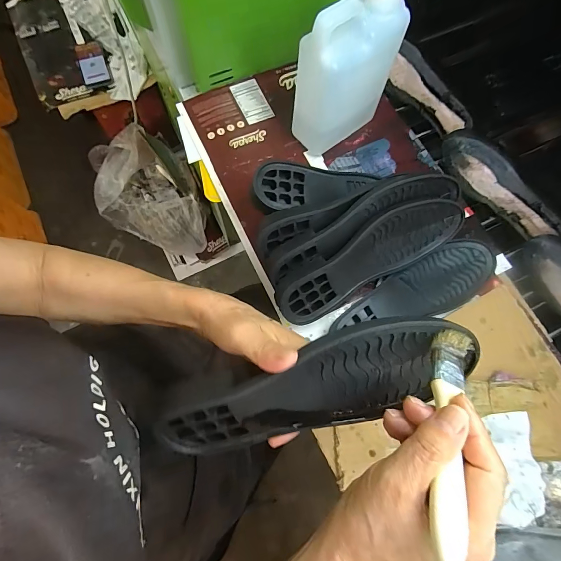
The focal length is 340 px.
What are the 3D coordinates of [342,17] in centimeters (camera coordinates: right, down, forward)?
(6.7, -28.3, 36.3)

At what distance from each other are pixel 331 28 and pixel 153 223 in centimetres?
84.7

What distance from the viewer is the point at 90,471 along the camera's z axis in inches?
8.25

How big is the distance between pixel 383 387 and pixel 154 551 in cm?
29.3

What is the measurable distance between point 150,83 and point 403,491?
3.830ft

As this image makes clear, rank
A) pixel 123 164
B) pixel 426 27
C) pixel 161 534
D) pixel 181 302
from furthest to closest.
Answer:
pixel 123 164 → pixel 426 27 → pixel 161 534 → pixel 181 302

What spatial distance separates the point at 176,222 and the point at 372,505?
3.345 feet

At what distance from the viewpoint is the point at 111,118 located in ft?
3.711

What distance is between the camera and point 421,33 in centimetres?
66.9

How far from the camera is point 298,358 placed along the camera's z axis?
23.5cm

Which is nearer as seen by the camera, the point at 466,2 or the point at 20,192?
the point at 466,2

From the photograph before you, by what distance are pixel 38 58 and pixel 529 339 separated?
1.493m

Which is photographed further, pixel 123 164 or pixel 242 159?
pixel 123 164

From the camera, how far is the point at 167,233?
3.499 feet

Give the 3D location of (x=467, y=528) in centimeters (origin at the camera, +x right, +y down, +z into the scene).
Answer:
(9.9, 13.1, 17.8)

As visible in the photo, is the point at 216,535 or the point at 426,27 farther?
the point at 426,27

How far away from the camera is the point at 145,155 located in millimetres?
1140

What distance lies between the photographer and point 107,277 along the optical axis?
12.82 inches

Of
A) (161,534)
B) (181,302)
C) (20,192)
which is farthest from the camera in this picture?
(20,192)

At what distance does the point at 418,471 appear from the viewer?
18.7cm

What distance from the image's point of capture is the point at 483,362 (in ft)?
1.409

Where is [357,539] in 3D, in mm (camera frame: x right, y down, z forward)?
(46, 153, 199)

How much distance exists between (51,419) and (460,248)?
19.04 inches
